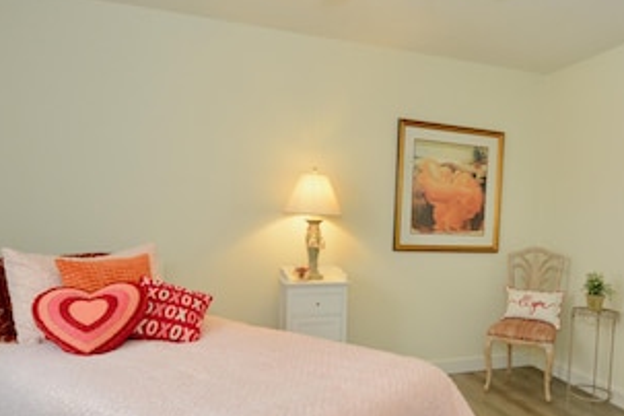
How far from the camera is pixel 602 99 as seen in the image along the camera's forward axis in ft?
10.2

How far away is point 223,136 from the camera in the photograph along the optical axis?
3.33 metres

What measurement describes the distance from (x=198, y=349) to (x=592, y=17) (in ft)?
8.61

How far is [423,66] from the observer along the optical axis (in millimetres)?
3558

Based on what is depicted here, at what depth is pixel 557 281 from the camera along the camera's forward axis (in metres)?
3.42

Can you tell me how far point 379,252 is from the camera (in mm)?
3520

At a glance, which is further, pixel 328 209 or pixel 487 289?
pixel 487 289

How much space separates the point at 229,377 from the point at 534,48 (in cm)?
284

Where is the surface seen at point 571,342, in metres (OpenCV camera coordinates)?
(1.88, 0.98, 3.22)

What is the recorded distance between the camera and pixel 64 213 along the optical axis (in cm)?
317

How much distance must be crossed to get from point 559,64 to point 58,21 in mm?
3132

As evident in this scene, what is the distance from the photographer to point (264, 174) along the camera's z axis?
3.38 meters

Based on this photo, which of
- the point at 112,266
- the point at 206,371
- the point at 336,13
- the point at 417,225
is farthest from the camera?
the point at 417,225

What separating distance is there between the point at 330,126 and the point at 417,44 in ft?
2.63

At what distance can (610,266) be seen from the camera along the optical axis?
2935 millimetres

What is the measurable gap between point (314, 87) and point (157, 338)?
1.96 metres

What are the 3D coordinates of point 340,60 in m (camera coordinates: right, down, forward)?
(0.24, -0.97, 3.47)

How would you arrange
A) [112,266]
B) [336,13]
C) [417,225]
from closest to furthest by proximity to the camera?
[112,266] → [336,13] → [417,225]

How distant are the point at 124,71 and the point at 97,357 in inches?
72.9

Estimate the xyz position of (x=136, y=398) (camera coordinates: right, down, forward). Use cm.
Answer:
(-46, 54, 150)

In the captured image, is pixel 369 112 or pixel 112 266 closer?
pixel 112 266

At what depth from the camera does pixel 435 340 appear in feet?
11.7
